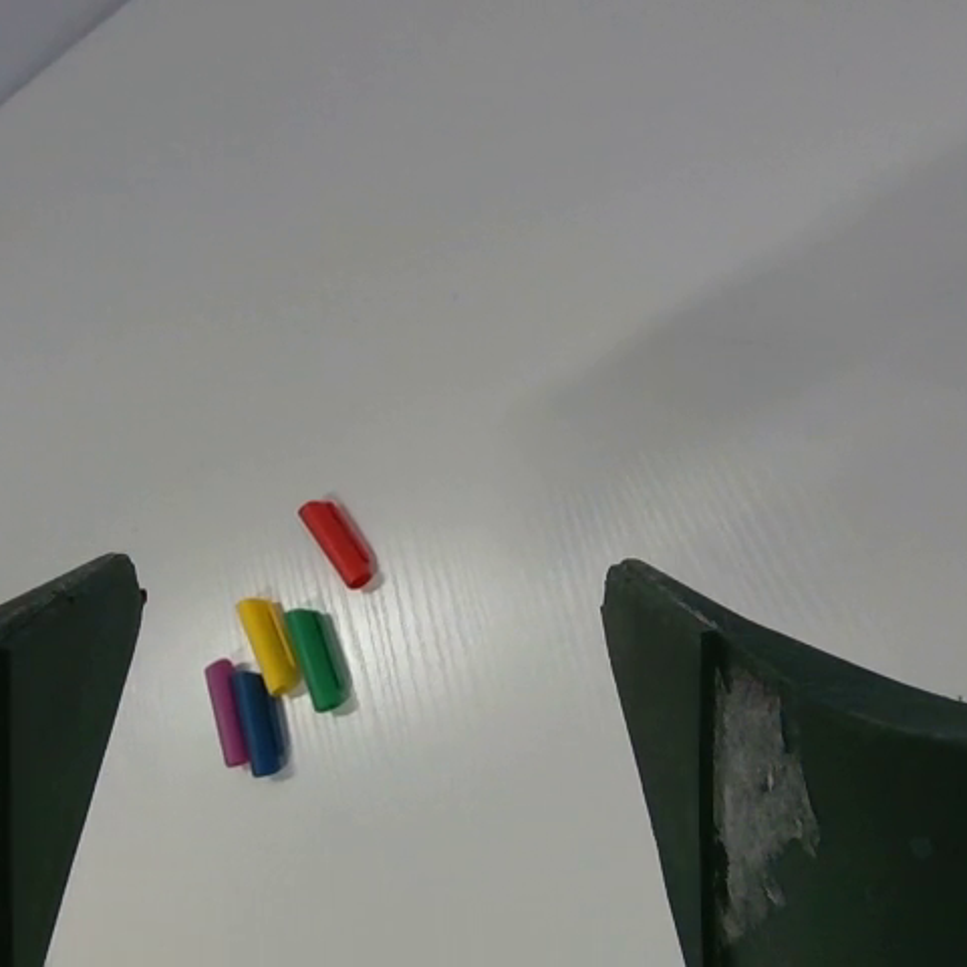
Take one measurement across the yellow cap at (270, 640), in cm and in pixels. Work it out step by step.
Physical size ≈ 3.9 cm
Endpoints: (254, 599), (289, 690)
Size in the image = √((289 − 254)² + (690 − 599)²) = 97 px
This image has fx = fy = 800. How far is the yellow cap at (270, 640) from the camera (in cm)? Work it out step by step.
Depth = focal length × physical size ÷ size in the image = 800 × 3.9 ÷ 97 = 32.2 cm
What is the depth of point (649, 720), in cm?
12.1
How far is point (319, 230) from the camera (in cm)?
37.9
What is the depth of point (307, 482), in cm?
34.0
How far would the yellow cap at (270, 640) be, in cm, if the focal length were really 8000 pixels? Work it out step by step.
Depth = focal length × physical size ÷ size in the image = 8000 × 3.9 ÷ 97 = 321.6 cm
